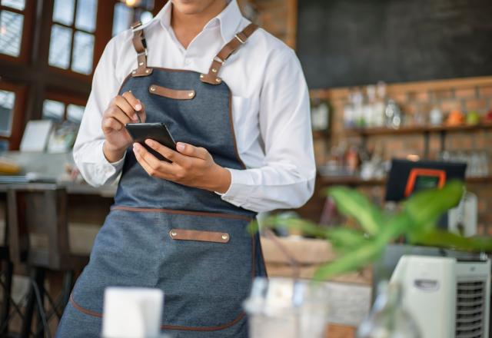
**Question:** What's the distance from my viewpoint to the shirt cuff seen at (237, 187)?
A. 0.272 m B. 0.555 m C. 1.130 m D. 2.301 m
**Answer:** D.

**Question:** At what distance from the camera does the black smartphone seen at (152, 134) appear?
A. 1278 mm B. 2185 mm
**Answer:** B.

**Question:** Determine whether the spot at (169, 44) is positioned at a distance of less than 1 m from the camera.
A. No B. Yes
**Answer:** A.

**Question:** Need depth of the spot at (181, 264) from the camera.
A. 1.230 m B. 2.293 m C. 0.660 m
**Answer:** B.

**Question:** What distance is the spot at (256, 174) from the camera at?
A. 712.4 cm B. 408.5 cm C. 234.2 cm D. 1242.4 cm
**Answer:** C.

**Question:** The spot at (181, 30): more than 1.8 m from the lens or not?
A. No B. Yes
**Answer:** B.

